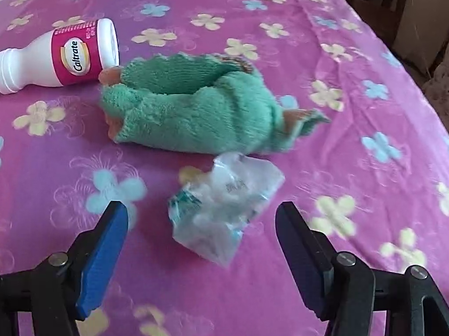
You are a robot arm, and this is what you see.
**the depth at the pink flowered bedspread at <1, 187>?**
~5.6 inches

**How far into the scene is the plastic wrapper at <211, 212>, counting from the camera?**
~4.9 inches

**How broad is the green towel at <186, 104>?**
~2.4 inches

